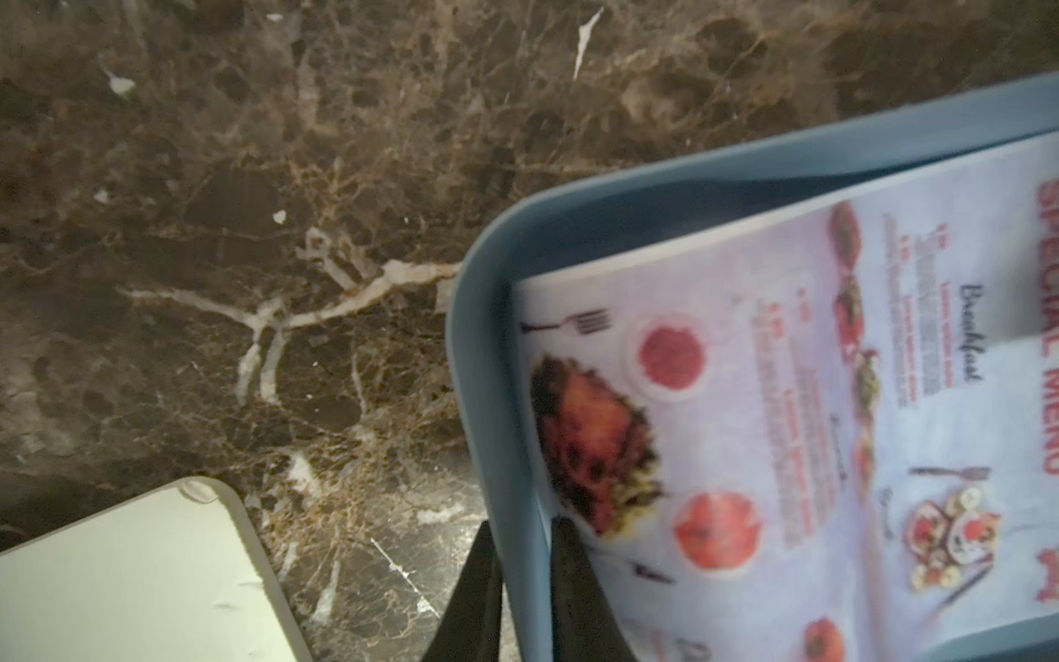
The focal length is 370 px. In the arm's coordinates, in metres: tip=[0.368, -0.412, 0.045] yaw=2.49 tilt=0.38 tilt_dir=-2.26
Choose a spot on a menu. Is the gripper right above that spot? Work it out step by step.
Menu: pixel (899, 516)
Where the gripper would land: (525, 540)
Gap right in the picture ≈ 0.106 m
Gap up in the picture ≈ -0.001 m
Picture right, in the arm's axes = (cos(yaw), sin(yaw)) = (cos(2.49), sin(2.49)) = (-0.795, 0.606)
Picture up, in the arm's axes = (-sin(yaw), cos(yaw)) = (-0.606, -0.795)
Move = gap right × picture right + gap up × picture up = 0.106 × (-0.795, 0.606) + (-0.001) × (-0.606, -0.795) = (-0.084, 0.065) m
Target = tip + move = (0.368, -0.412) + (-0.084, 0.065) = (0.284, -0.347) m
Distance to move = √((-0.084)² + 0.065²) = 0.106 m
Lined up (within 0.02 m)? 0.106 ≥ 0.02, so no
